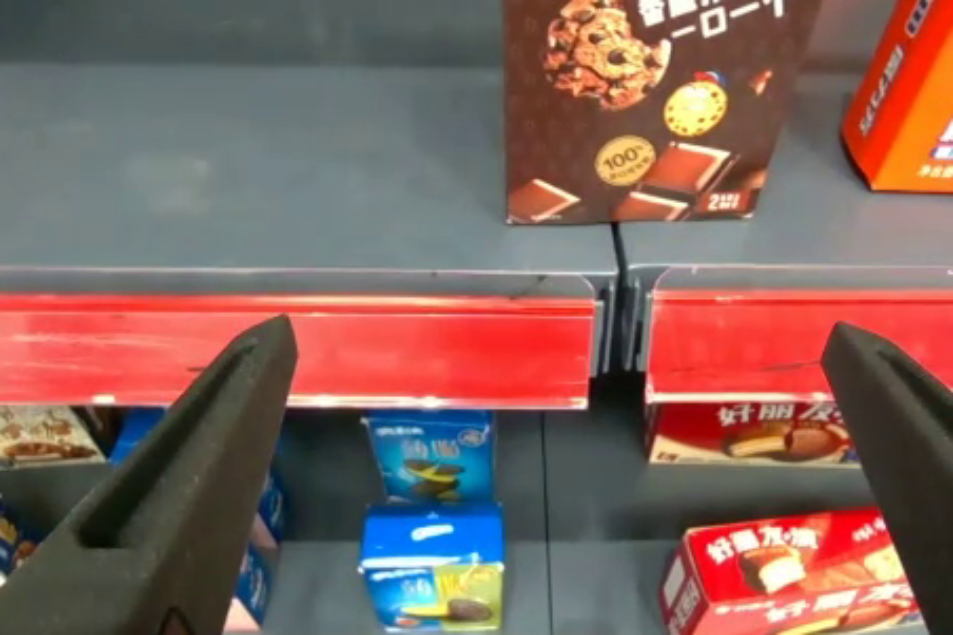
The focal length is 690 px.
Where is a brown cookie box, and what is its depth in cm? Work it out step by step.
Location: (652, 68)
Opposite edges: (507, 103), (787, 103)
Size in pixels = 787 - 507 = 280 px
Real size ≈ 8.4 cm
Distance from the camera = focal length · real size / size in pixels = 690 · 8.4 / 280 = 20.7 cm
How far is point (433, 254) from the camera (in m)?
0.232
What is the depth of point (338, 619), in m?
0.516
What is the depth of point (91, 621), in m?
0.066
